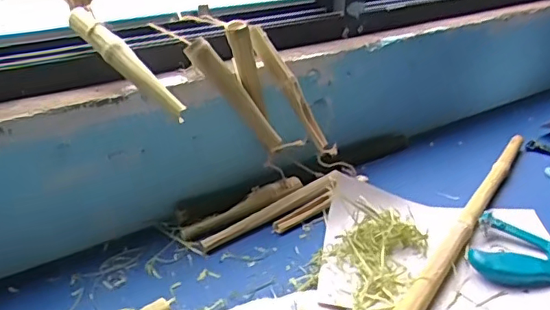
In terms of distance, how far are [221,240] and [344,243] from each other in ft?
0.49

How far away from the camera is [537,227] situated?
0.71 m

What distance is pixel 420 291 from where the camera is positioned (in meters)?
0.56

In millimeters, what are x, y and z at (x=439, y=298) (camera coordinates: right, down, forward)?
(176, 154, 574)

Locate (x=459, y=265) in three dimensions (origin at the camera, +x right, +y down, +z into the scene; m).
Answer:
(0.213, 0.127, 0.618)

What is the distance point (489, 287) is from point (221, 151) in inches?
14.01

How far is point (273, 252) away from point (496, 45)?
0.61 metres

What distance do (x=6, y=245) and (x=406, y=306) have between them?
1.404 feet

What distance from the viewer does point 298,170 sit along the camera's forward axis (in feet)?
2.48

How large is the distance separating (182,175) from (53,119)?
181 millimetres

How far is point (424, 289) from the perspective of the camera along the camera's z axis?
1.850 feet

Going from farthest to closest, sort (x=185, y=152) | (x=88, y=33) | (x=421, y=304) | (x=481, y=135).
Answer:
1. (x=481, y=135)
2. (x=185, y=152)
3. (x=88, y=33)
4. (x=421, y=304)

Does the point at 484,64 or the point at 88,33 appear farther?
the point at 484,64

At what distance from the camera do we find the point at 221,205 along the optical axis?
703 millimetres

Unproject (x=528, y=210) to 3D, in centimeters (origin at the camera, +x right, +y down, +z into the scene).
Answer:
(34.9, 7.7, 73.9)

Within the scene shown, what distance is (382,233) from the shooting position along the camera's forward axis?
64.2 cm

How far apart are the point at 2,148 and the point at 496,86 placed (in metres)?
0.83

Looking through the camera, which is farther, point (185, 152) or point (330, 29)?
point (330, 29)

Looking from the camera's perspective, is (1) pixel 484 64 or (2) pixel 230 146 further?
(1) pixel 484 64

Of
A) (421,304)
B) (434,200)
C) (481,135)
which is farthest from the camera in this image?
(481,135)

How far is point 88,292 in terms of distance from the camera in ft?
1.91

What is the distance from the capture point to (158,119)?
2.126 feet

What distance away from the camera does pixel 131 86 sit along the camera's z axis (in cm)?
61.4
